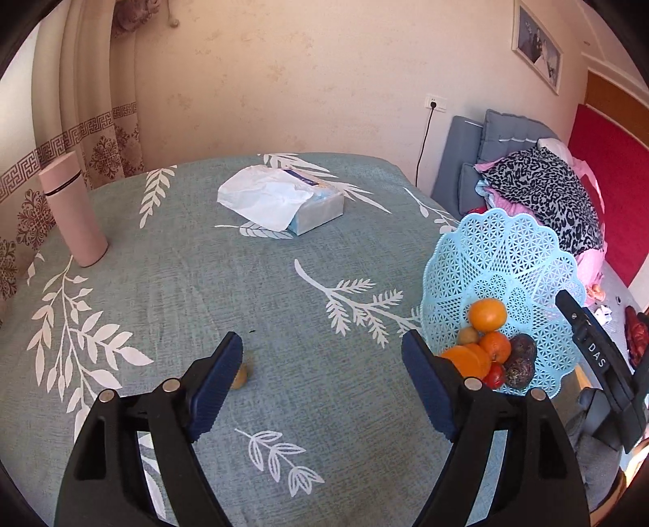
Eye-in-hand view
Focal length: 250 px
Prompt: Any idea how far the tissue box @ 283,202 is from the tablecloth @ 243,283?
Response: 111 millimetres.

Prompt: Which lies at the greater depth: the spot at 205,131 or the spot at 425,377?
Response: The spot at 205,131.

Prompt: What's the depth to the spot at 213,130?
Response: 912 millimetres.

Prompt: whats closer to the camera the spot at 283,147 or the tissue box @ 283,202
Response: The tissue box @ 283,202.

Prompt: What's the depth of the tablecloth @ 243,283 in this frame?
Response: 264 millimetres.

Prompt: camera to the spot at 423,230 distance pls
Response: 378 millimetres.

